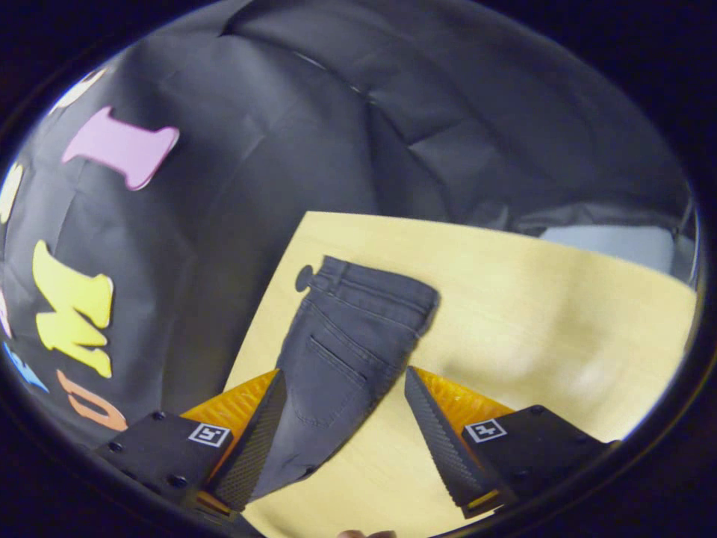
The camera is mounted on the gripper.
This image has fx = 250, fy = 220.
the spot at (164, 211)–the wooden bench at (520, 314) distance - 54.9 cm
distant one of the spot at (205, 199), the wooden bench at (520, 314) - the spot at (205, 199)
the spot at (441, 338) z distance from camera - 19.5 cm
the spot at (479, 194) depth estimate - 73.8 cm
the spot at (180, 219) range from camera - 36.1 cm
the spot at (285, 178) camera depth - 48.8 cm
